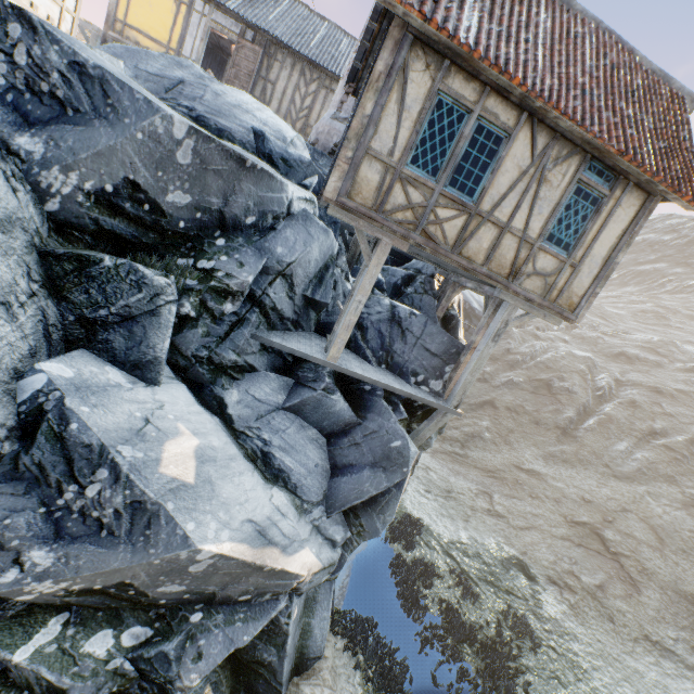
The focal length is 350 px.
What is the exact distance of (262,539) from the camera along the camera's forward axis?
571cm

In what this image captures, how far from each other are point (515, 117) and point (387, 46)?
2627mm

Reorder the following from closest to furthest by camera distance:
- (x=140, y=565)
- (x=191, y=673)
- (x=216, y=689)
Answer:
(x=140, y=565) → (x=191, y=673) → (x=216, y=689)

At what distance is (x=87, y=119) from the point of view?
435 cm

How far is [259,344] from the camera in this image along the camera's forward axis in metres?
7.70

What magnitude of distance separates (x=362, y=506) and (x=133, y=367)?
5.67m

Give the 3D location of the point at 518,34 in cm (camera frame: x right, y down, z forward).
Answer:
(320, -582, 646)

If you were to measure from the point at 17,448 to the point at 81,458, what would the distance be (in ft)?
2.07

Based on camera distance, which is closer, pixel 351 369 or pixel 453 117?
pixel 453 117

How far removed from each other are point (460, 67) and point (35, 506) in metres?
8.86

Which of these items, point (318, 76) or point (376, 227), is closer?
point (376, 227)

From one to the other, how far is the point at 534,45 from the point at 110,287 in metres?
8.63

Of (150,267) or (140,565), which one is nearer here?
(140,565)

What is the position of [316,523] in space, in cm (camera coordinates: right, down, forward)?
(-66, 377, 742)

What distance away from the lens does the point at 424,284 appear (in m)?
11.3

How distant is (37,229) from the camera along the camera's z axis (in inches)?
171

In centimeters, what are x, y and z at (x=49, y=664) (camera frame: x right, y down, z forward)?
(-394, 420, 459)

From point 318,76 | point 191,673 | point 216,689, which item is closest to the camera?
point 191,673

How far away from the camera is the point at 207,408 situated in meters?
6.91

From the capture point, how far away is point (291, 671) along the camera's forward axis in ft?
24.5

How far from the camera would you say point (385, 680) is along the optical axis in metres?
8.48

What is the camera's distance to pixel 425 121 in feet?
20.5

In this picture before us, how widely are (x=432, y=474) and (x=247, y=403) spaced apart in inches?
562
